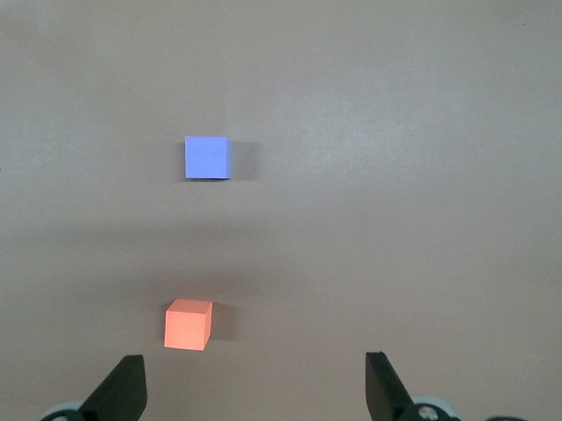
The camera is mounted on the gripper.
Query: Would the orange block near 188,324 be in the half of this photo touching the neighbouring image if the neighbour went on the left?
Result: yes
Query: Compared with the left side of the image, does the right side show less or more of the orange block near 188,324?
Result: less
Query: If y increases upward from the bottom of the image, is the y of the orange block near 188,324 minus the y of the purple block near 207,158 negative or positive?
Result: negative
